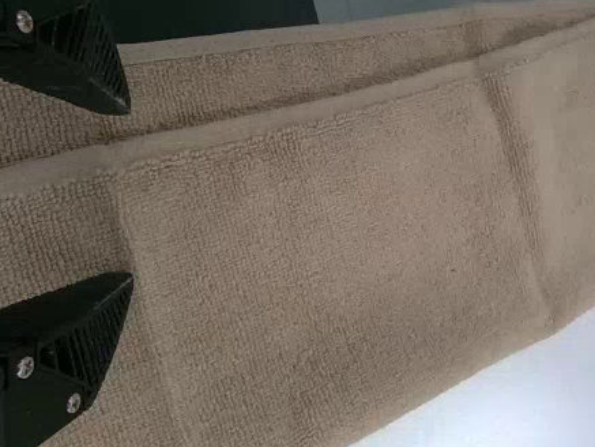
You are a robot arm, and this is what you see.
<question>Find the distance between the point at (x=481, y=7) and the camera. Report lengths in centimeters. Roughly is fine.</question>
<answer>Approx. 27 cm.</answer>
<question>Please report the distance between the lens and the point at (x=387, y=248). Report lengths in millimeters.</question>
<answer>Approx. 239 mm.</answer>
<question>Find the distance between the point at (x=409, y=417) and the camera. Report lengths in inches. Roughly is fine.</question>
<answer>Approx. 10 in.</answer>
